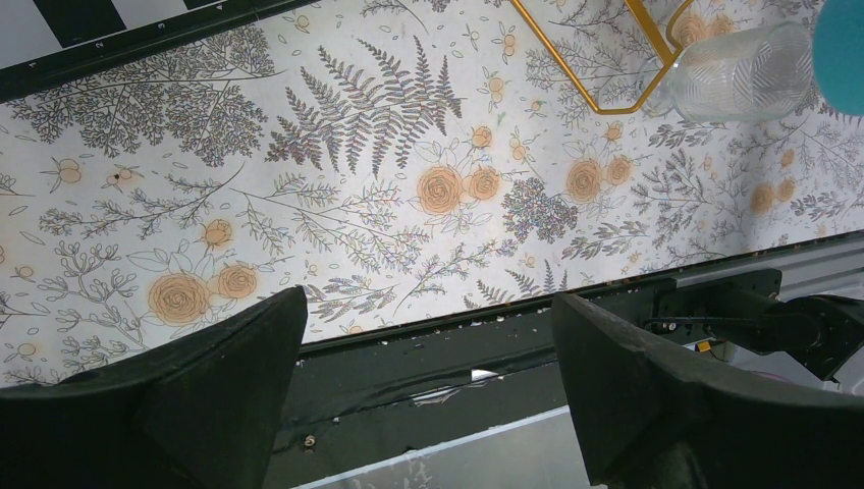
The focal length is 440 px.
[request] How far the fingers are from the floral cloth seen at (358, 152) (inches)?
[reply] Roughly 8.5 inches.
